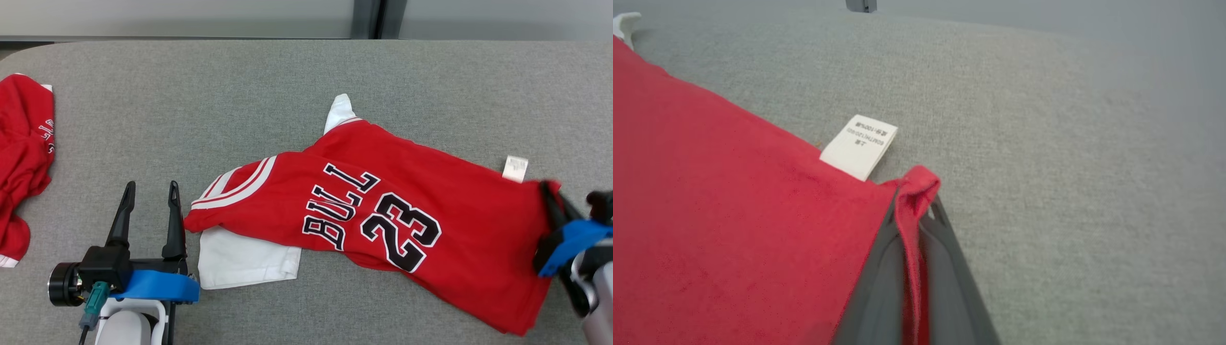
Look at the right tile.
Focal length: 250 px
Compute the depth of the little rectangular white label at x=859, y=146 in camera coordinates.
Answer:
4.9 inches
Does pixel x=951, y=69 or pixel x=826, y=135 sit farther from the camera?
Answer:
Pixel x=951, y=69
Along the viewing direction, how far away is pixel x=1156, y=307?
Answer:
3.9 inches
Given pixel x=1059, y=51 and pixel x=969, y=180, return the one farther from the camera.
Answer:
Pixel x=1059, y=51
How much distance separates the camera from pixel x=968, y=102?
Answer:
6.4 inches
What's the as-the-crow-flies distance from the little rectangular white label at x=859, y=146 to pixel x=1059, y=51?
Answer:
8.1 inches
